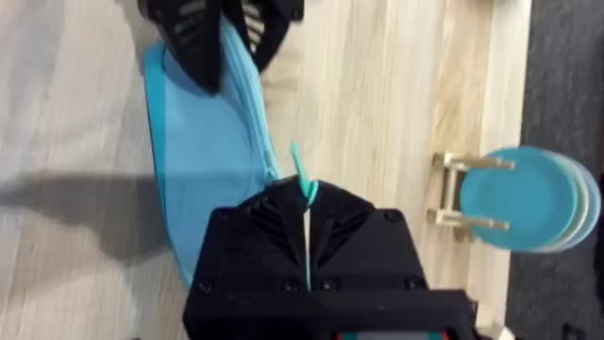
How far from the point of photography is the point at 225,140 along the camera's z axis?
0.258m

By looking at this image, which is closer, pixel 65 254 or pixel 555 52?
pixel 65 254

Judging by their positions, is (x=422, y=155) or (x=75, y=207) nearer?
(x=75, y=207)

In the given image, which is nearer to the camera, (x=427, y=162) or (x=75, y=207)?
(x=75, y=207)

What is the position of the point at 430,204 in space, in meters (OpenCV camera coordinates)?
(0.147, 0.046, 0.406)

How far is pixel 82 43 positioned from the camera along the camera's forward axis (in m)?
0.241

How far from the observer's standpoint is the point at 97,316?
0.245m

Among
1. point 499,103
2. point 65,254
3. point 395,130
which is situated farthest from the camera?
point 499,103

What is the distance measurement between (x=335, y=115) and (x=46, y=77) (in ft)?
0.760

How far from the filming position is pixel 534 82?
80.38 inches

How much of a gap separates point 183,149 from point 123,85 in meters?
0.063

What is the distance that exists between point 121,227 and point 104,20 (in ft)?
0.491

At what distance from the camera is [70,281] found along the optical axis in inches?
9.34

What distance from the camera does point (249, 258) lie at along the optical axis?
0.401 ft

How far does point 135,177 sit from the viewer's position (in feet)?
0.842

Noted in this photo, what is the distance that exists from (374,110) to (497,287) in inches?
12.19

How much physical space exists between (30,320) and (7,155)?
0.359ft

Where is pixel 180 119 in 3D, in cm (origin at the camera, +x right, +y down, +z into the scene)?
(-9.3, -3.4, 25.7)

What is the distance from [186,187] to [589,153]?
2948 millimetres

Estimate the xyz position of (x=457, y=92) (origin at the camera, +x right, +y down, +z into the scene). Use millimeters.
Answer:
(188, -91, 431)

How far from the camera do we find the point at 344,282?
11.3 centimetres

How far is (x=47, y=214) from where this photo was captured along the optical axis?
0.759 feet

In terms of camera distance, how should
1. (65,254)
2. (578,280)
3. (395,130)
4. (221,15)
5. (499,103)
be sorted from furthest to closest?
1. (578,280)
2. (499,103)
3. (395,130)
4. (65,254)
5. (221,15)
